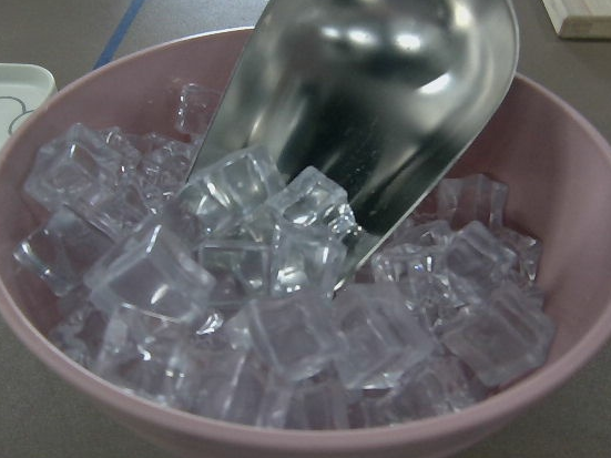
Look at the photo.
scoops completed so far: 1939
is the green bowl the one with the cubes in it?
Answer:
The cubes are in a bowl, but it's pink, not green.
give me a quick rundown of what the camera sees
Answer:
A pink bowl full of clear ice-like cubes sits on a grey surface, with a shiny metal scoop resting in it. Part of a white dish shows at the left edge, and there's a blue line on the surface at the top left.
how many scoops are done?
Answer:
1939 scoops have been completed so far.
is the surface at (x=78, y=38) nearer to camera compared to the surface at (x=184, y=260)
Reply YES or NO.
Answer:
NO
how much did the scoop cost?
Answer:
Can't tell from the photo.
